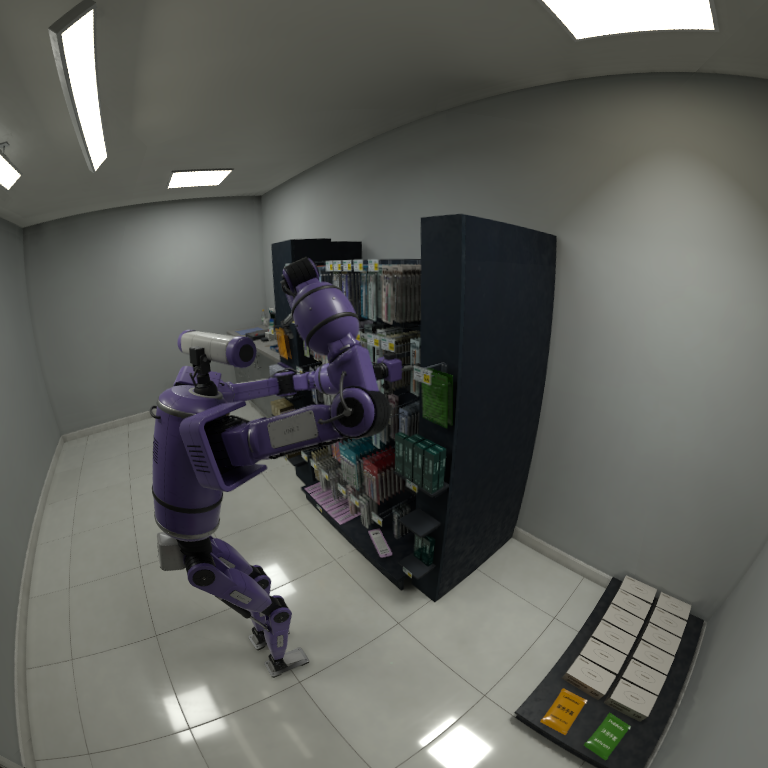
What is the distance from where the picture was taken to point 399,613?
159.6cm

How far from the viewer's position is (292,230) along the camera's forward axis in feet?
11.539

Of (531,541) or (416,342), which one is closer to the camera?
(416,342)

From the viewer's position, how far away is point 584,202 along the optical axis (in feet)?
4.213

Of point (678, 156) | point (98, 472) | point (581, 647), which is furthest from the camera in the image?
point (98, 472)

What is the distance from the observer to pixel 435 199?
77.35 inches

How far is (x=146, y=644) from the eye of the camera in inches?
47.22

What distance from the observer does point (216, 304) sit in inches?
161.73

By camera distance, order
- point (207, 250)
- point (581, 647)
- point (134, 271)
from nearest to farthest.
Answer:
point (581, 647), point (134, 271), point (207, 250)

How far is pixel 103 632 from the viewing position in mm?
1170

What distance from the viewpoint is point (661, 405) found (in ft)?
4.030

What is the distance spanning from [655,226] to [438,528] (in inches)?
64.93

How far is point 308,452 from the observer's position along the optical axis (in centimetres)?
247.2

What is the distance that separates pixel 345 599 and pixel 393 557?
0.371 meters

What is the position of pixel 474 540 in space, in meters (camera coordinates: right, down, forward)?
(0.481, 0.832, 1.695)

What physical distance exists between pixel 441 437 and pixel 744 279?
1.444 meters

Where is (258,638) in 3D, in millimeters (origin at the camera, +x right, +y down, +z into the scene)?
(-614, 1245, 1322)

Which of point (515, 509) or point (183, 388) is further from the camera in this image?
point (515, 509)

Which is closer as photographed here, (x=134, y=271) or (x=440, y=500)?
(x=440, y=500)

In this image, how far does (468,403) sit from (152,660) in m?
2.035

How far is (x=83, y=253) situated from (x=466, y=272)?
428.8cm

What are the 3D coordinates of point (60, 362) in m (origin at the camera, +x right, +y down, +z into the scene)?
(-3.871, -0.257, 2.922)

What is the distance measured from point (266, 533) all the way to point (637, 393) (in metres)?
2.366
